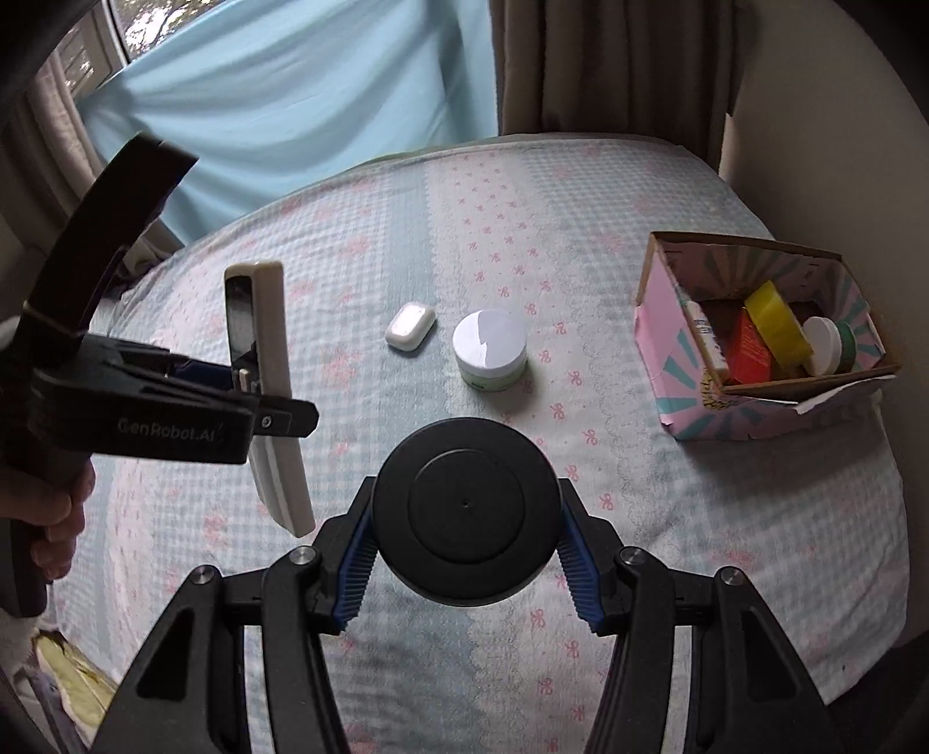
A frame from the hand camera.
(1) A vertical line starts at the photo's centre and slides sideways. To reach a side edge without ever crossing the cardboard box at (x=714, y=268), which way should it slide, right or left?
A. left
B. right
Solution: A. left
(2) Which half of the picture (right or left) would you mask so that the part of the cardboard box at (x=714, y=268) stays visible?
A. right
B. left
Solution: B. left
